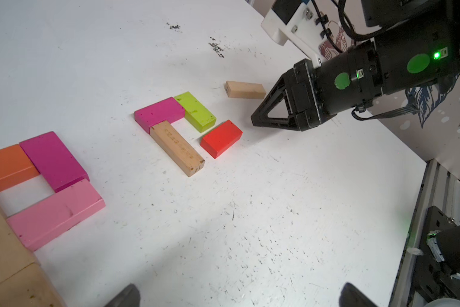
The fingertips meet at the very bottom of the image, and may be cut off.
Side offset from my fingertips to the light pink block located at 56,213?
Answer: About 15.5 centimeters to the left.
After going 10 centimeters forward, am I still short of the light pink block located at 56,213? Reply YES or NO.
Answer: NO
